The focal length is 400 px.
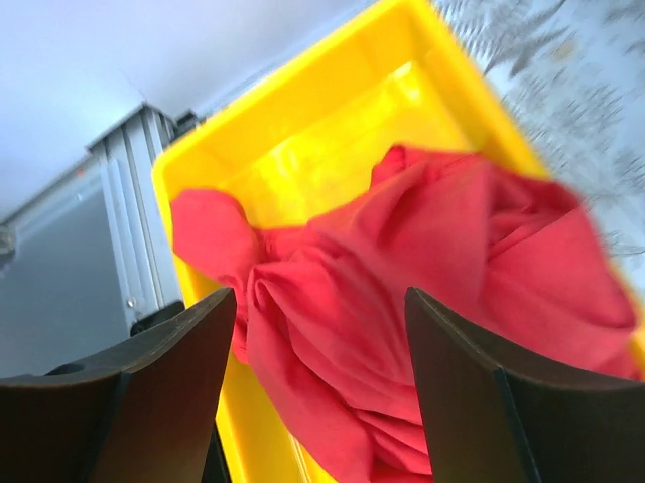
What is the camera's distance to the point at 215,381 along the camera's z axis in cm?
12.1

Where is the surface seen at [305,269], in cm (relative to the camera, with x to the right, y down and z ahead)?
(-1.0, 1.3, 23.0)

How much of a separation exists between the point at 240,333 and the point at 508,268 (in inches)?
6.06

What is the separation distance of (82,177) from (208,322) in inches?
17.49

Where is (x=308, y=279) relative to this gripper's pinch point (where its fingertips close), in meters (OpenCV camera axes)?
(-0.007, 0.000, 0.077)

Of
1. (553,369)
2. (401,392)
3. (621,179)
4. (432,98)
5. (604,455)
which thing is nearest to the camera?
(604,455)

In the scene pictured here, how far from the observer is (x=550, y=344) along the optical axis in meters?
0.178

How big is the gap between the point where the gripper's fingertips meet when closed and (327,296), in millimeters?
70

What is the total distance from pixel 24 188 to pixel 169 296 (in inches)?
10.47

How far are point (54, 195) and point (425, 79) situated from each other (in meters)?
0.446

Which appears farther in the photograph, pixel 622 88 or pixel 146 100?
pixel 146 100

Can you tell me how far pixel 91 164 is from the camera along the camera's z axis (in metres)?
0.463

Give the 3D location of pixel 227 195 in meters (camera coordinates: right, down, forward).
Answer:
(-0.074, -0.039, 0.308)

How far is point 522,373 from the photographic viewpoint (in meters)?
0.069

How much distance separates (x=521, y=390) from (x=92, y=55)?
0.432 metres

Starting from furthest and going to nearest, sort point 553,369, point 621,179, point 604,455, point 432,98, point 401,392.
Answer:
point 432,98
point 621,179
point 401,392
point 553,369
point 604,455

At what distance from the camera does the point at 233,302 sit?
5.65 inches

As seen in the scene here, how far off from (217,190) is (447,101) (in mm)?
186

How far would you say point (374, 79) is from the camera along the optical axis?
12.69 inches

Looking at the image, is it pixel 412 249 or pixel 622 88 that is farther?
pixel 622 88

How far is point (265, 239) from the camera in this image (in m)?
0.307

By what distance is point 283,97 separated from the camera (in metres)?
0.307

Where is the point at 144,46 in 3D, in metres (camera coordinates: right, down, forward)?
(-0.167, -0.187, 0.368)

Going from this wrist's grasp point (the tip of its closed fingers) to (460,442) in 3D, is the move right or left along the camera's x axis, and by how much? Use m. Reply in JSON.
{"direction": "right", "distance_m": 0.032}

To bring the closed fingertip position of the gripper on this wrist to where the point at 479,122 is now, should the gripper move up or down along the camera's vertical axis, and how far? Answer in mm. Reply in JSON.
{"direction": "up", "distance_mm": 97}

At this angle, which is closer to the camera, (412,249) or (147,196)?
(412,249)

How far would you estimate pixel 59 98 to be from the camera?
1.269ft
